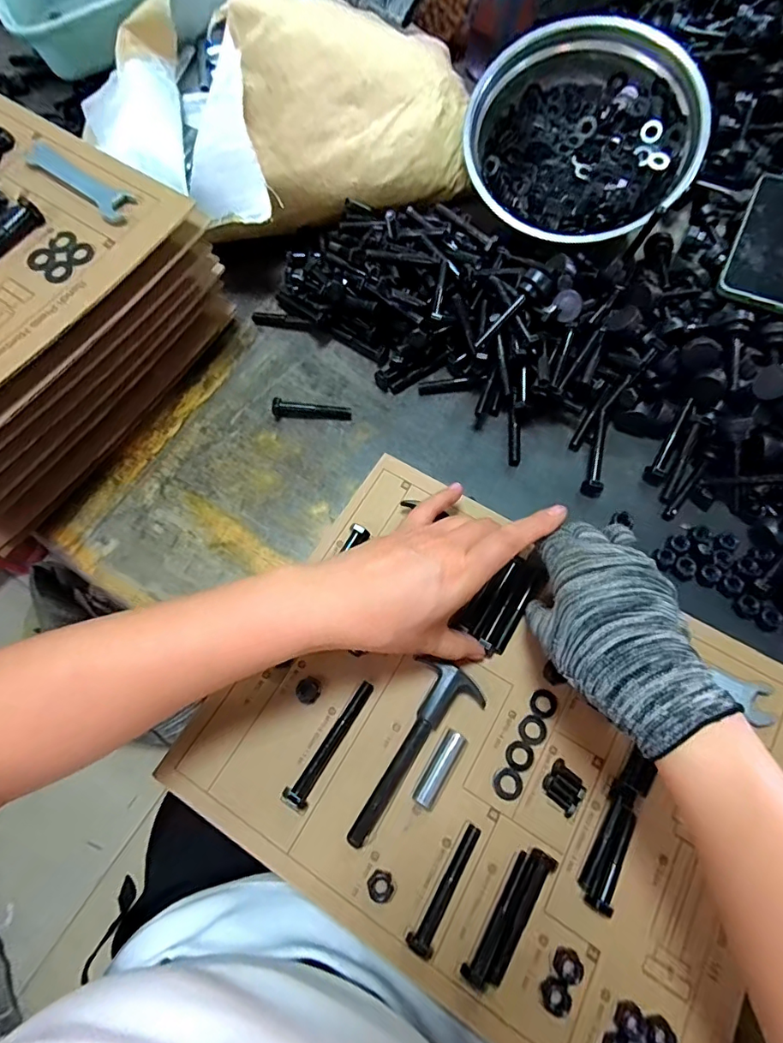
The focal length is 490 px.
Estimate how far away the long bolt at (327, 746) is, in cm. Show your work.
Opposite edges: (364, 681), (292, 808)
Physical size ~ 10.1 cm
Apparent size = sqrt((364 - 292)**2 + (808 - 681)**2) = 146 px
Distance from the camera = focal length * physical size / apparent size = 490 * 10.1 / 146 = 33.9 cm
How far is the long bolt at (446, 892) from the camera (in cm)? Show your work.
Opposite edges: (469, 824), (416, 955)
Physical size ~ 9.0 cm
Apparent size = sqrt((469 - 416)**2 + (955 - 824)**2) = 141 px
Distance from the camera = focal length * physical size / apparent size = 490 * 9.0 / 141 = 31.3 cm
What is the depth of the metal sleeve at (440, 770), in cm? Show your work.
Opposite edges: (459, 733), (418, 807)
Physical size ~ 5.8 cm
Apparent size = sqrt((459 - 418)**2 + (807 - 733)**2) = 85 px
Distance from the camera = focal length * physical size / apparent size = 490 * 5.8 / 85 = 33.4 cm
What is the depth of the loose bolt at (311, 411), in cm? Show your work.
Opposite edges: (271, 408), (350, 410)
Physical size ~ 7.3 cm
Apparent size = sqrt((350 - 271)**2 + (410 - 408)**2) = 79 px
Distance from the camera = focal length * physical size / apparent size = 490 * 7.3 / 79 = 45.3 cm
